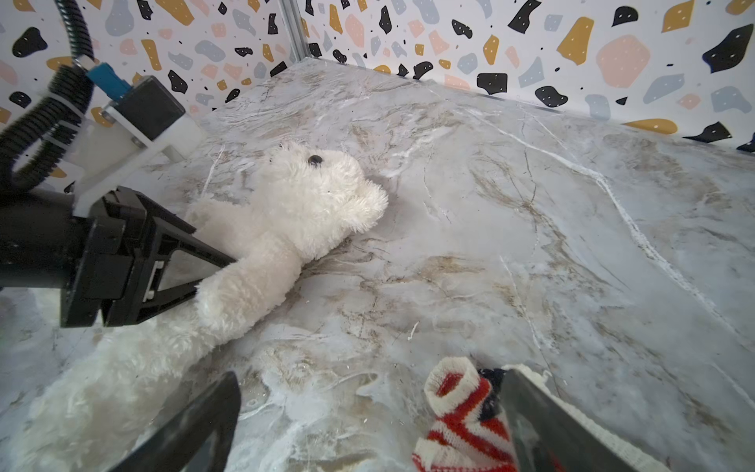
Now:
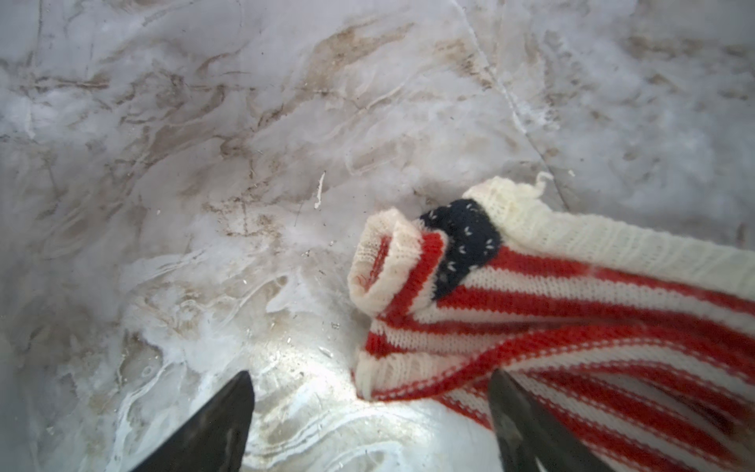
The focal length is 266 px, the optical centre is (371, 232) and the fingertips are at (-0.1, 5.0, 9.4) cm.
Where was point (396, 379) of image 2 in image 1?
[449, 462]
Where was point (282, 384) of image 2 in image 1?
[350, 453]
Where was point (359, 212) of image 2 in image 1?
[434, 353]
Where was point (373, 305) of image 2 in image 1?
[444, 407]
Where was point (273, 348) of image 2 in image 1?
[351, 422]
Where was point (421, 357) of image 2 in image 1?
[465, 457]
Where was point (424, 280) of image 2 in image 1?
[477, 403]
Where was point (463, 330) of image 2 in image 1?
[492, 449]
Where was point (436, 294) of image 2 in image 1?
[481, 416]
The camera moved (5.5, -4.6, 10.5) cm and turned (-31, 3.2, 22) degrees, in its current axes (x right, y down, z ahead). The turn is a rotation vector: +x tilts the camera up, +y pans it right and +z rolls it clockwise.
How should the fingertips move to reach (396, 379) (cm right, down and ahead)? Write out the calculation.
Match in image 1: (449, 462)
Lens distortion: small
Without the rotation = (449, 462) rotated by (31, -3.2, -22) degrees = (457, 249)
Parallax in y = 249 - 379 = -130 px
Pixels from centre = 249 - 232 = 17 px
Depth = (focal length · move down - pixels from centre · move ahead) / parallax = (266 · (-4.6) - 17 · 10.5) / (-130) = (-1223.6 - 178.5) / (-130) = -1402.1 / (-130) = 10.8 cm
Right of the camera ≈ 1.0 cm
Down from the camera ≈ 5.6 cm
From the fingertips = (right, down, depth) - fingertips = (1.0, 5.6, 10.8) - (-0.1, 5.0, 9.4) = (1.1, 0.6, 1.4) cm
If I closed now, would that point be between the fingertips? maybe
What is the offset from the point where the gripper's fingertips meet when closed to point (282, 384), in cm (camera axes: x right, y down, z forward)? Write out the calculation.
Match in image 1: (350, 453)
Lens distortion: small
Without the rotation = (350, 453) rotated by (31, -3.2, -22) degrees = (383, 272)
Parallax in y = 272 - 384 = -112 px
Pixels from centre = 272 - 232 = 40 px
Depth = (focal length · move down - pixels from centre · move ahead) / parallax = (266 · (-4.6) - 40 · 10.5) / (-112) = (-1223.6 - 420) / (-112) = -1643.6 / (-112) = 14.7 cm
Right of the camera ≈ -4.9 cm
Down from the camera ≈ 7.9 cm
From the fingertips = (right, down, depth) - fingertips = (-4.9, 7.9, 14.7) - (-0.1, 5.0, 9.4) = (-4.8, 2.9, 5.3) cm
If I closed now, would that point be between the fingertips? no
